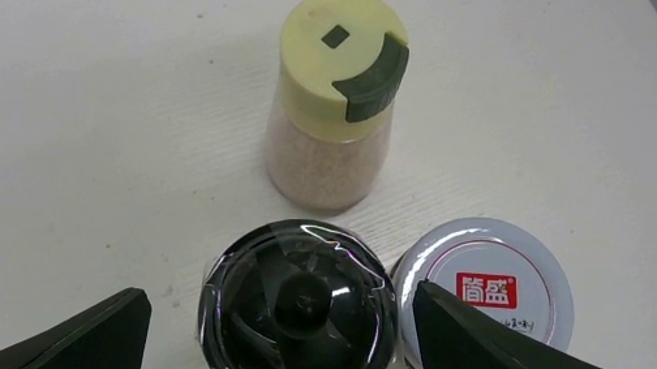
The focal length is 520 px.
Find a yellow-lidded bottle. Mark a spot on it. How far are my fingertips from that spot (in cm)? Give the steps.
Where the fingertips would meet: pixel (279, 298), depth: about 14.9 cm
Yellow-lidded bottle: pixel (342, 38), depth: about 18.2 cm
Forward = object depth - fingertip depth = 18.2 - 14.9 = 3.3 cm
Right of the fingertips: about 2.1 cm
Down from the fingertips: about -8.8 cm
Straight-line distance = sqrt(forward^2 + right^2 + down^2) = sqrt(3.3^2 + 2.1^2 + (-8.8)^2) = 9.6 cm
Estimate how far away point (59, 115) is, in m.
0.29
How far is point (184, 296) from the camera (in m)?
0.26
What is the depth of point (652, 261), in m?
0.27
